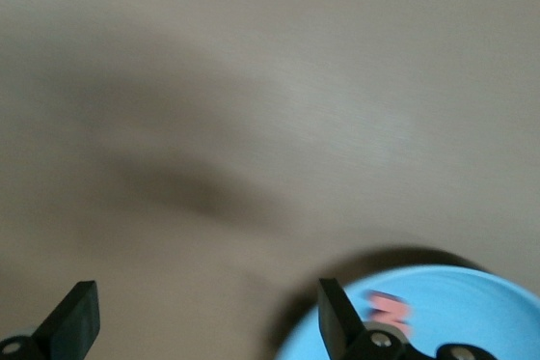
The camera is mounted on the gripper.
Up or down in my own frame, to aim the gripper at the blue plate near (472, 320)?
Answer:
down
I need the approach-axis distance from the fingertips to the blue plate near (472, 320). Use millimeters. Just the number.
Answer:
71
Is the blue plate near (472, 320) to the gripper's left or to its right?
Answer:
right
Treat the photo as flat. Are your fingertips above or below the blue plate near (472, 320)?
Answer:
above
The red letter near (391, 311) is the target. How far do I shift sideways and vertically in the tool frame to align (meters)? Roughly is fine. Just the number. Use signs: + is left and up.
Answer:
-0.11, -0.05
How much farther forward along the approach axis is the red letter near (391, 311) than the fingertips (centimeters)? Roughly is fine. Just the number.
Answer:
7
